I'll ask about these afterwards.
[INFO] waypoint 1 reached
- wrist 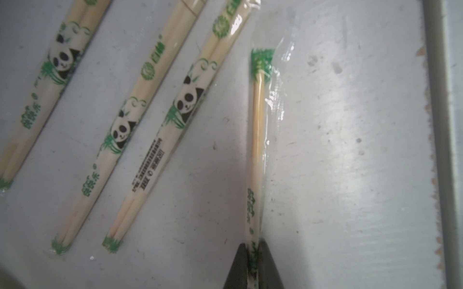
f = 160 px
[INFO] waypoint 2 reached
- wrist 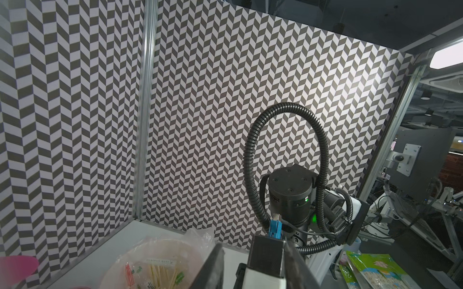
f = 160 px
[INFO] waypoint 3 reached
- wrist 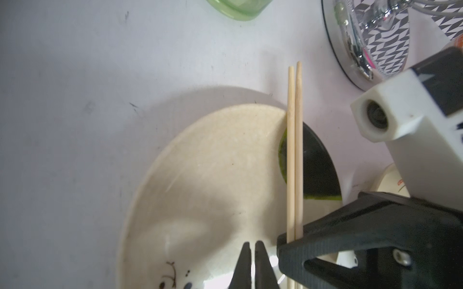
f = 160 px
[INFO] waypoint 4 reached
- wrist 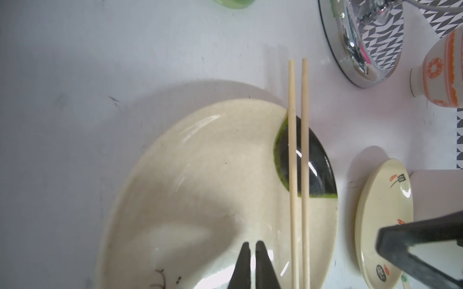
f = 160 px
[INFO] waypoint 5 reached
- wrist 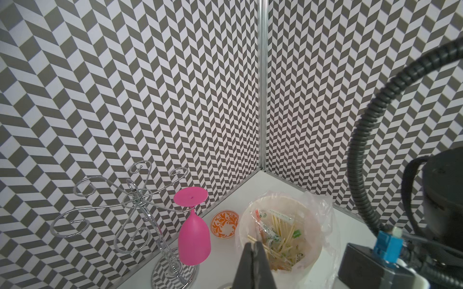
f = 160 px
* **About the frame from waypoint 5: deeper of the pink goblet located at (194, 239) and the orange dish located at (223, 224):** The orange dish
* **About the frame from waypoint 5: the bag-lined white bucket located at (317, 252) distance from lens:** 32.4 centimeters
